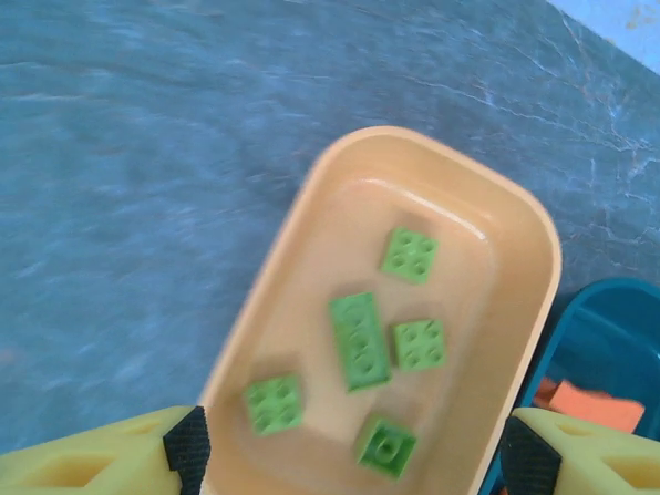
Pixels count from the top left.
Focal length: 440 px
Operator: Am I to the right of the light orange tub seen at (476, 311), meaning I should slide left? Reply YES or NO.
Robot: NO
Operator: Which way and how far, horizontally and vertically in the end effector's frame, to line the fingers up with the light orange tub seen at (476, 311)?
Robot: right: 0.089 m, then down: 0.095 m
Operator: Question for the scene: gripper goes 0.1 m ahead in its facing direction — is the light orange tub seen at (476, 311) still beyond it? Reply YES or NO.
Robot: YES
